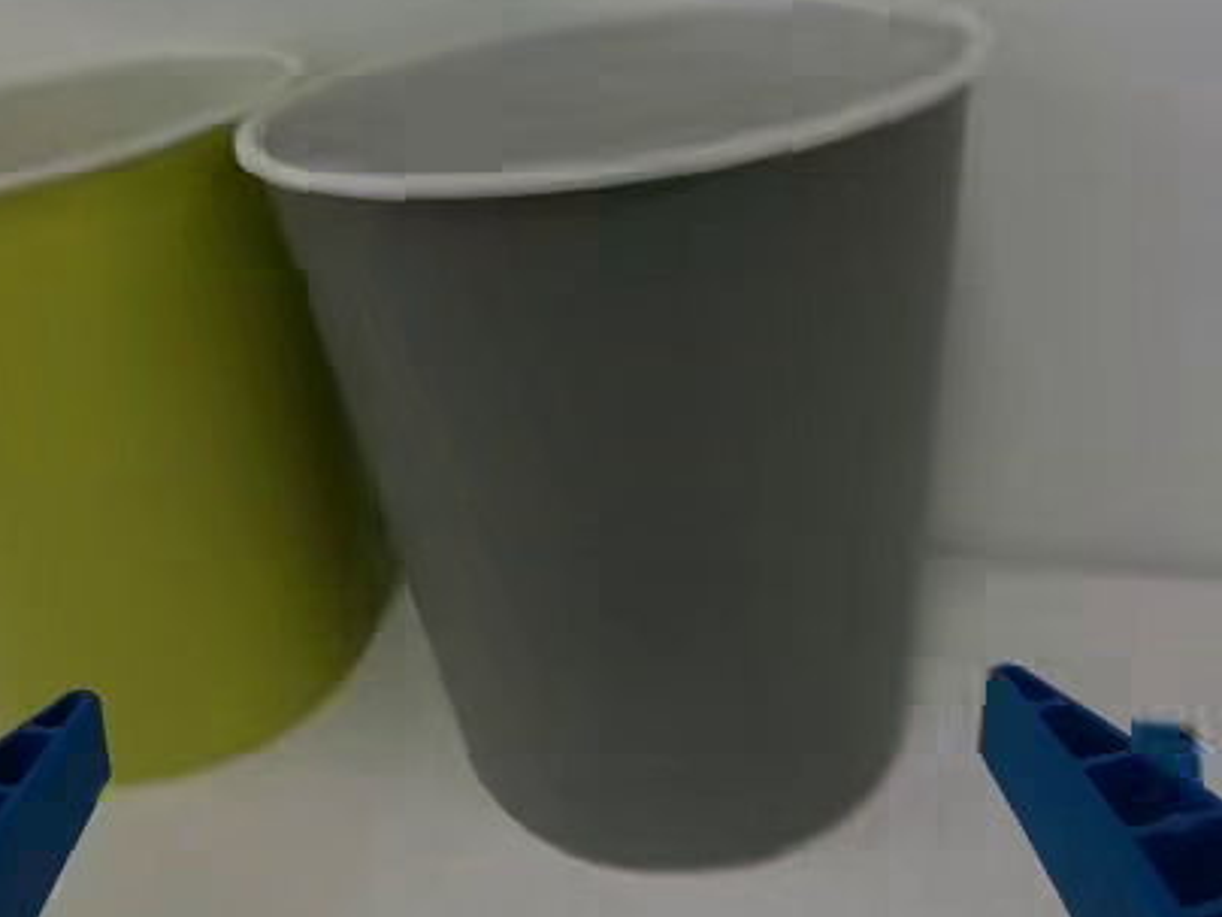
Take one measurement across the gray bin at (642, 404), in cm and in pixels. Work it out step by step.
Actual size ≈ 28.1 cm
Opposite edges: (595, 23), (772, 851)
Apparent size = √((772 − 595)² + (851 − 23)²) = 847 px
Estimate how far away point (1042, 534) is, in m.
0.47
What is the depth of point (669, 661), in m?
0.32
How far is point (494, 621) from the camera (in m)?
0.33
